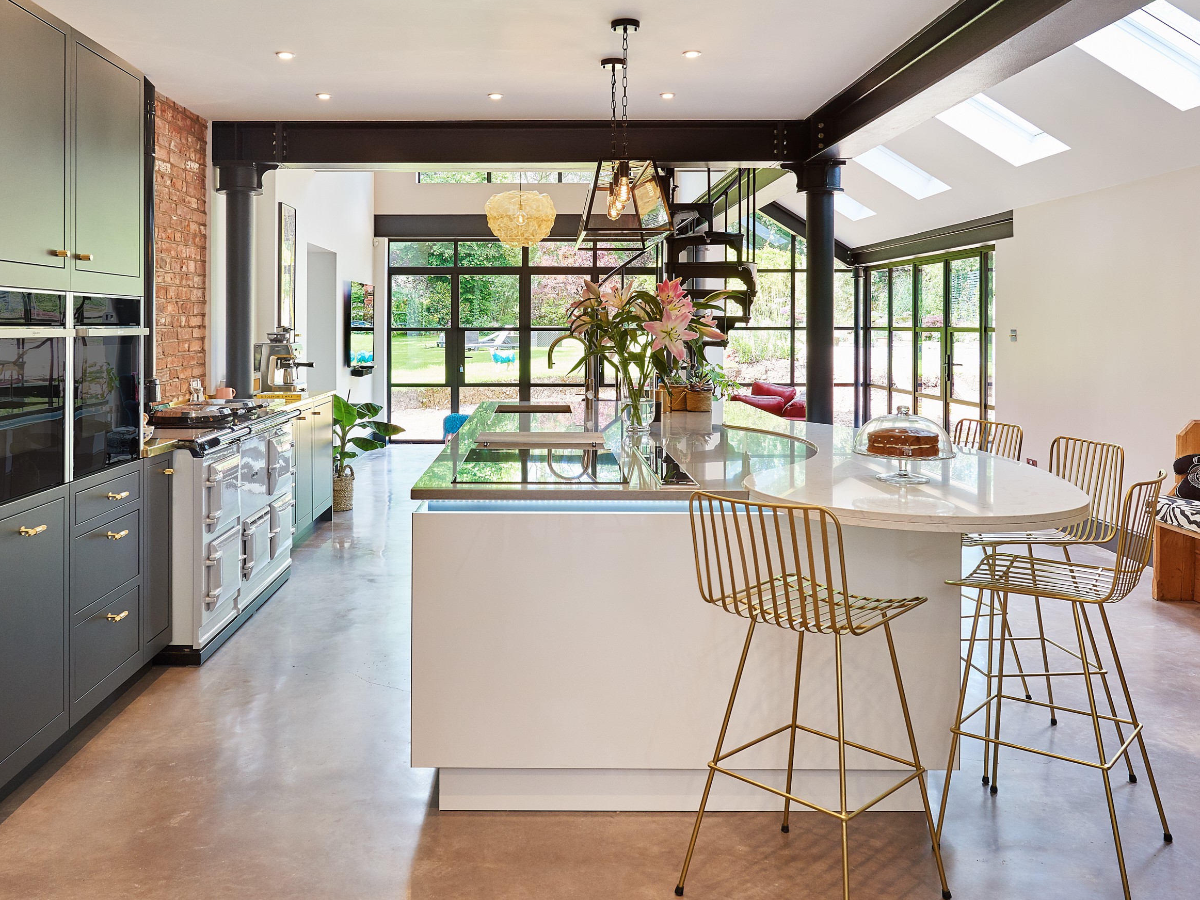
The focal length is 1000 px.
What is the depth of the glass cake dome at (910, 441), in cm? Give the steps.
Opposite edges: (854, 447), (953, 447)
Physical span ~ 28.5 cm
Apparent span = 953 - 854 = 99 px
Depth = focal length * physical span / apparent span = 1000 * 28.5 / 99 = 287.9 cm
